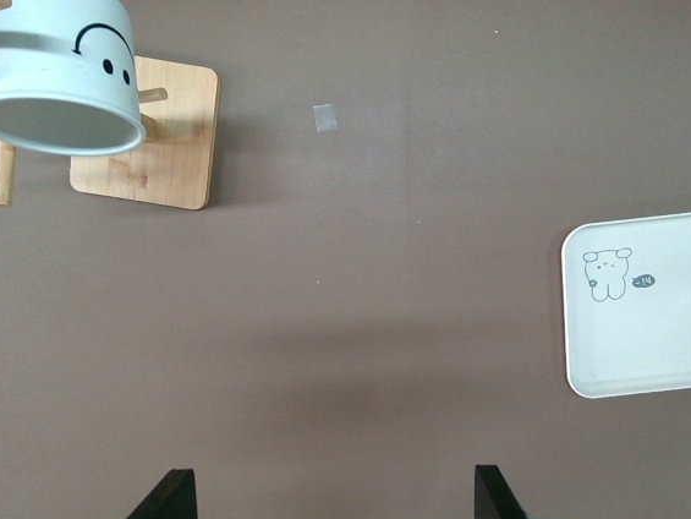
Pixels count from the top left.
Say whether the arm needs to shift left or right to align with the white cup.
left
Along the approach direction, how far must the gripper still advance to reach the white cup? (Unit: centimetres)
12.0 cm
